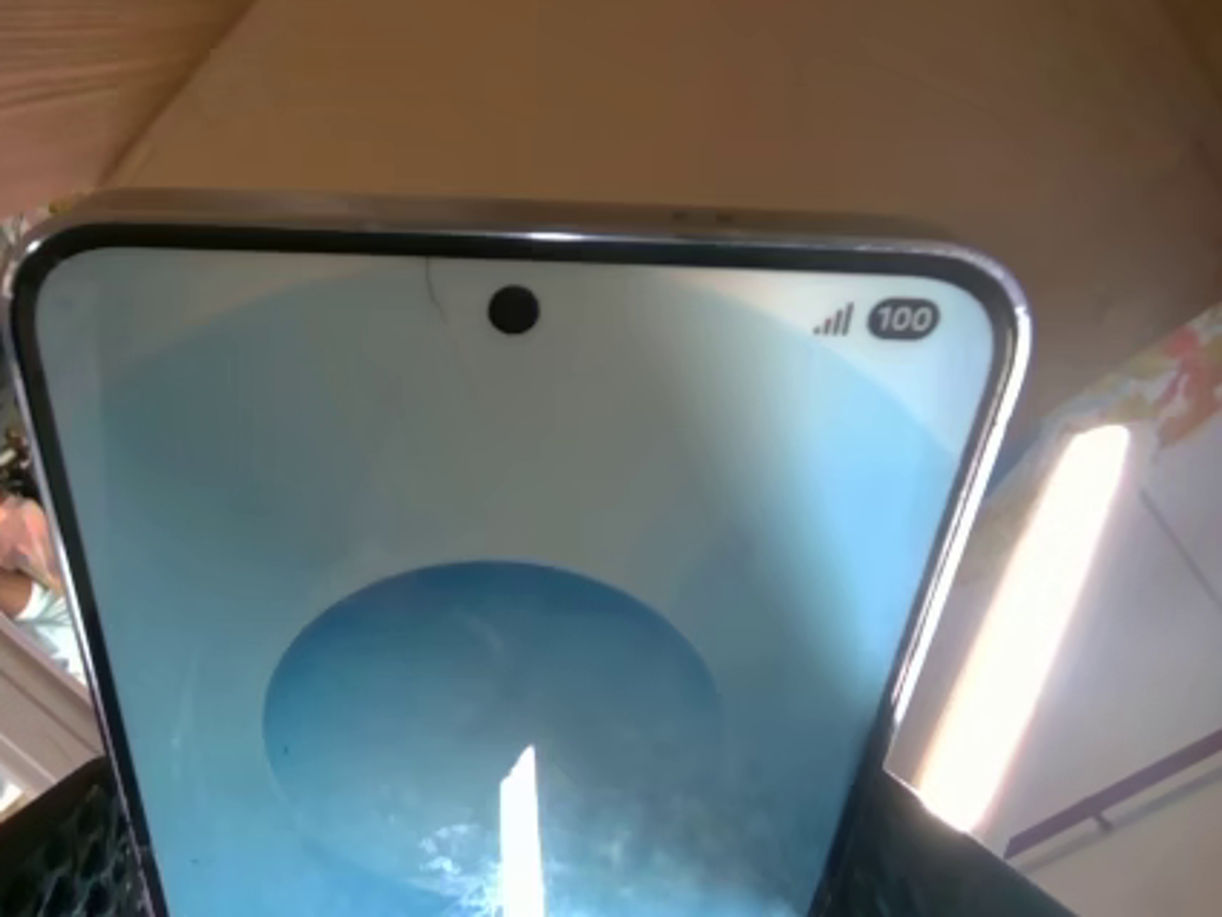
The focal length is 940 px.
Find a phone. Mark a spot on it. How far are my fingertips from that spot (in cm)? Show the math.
Where the fingertips would meet: pixel (478, 806), depth ≈ 9.5 cm
Phone: pixel (516, 469), depth ≈ 7.4 cm
Ahead = object depth − fingertip depth = 7.4 − 9.5 = -2.1 cm
Right of the fingertips ≈ 0.3 cm
Down from the fingertips ≈ -3.4 cm
Straight-line distance = √(ahead² + right² + down²) = √((-2.1)² + 0.3² + (-3.4)²) = 4.0 cm
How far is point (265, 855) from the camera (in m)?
0.095
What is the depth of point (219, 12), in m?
0.763
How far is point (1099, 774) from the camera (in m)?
2.303
